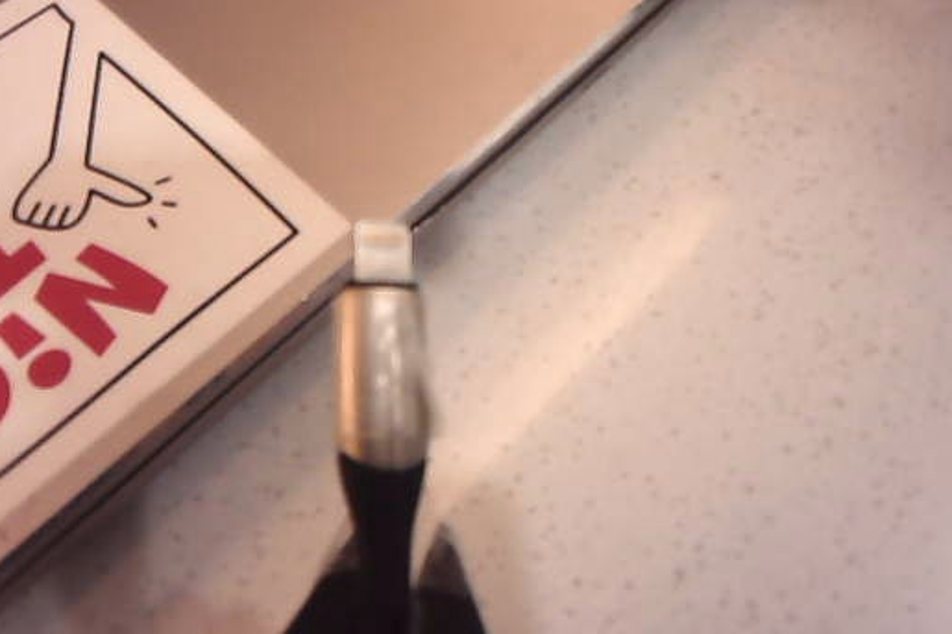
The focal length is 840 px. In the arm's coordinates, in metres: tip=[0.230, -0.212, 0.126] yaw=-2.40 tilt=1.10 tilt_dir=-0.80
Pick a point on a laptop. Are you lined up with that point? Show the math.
Laptop: pixel (207, 21)
Going straight down, the gripper lands at: (397, 558)
Gap right in the image: about -0.049 m
Gap up in the image: about 0.108 m
Image right, in the arm's axes = (cos(yaw), sin(yaw)) = (cos(-2.40), sin(-2.40)) = (-0.737, -0.675)
Image up, in the arm's axes = (-sin(yaw), cos(yaw)) = (0.675, -0.737)
Move = gap right * image right + gap up * image up = -0.049 * (-0.737, -0.675) + 0.108 * (0.675, -0.737) = (0.109, -0.047) m
Goal = tip + move = (0.230, -0.212) + (0.109, -0.047) = (0.339, -0.259) m
Distance to move = sqrt(0.109^2 + (-0.047)^2) = 0.119 m
Lined up (within 0.02 m)? 0.119 >= 0.02, so no
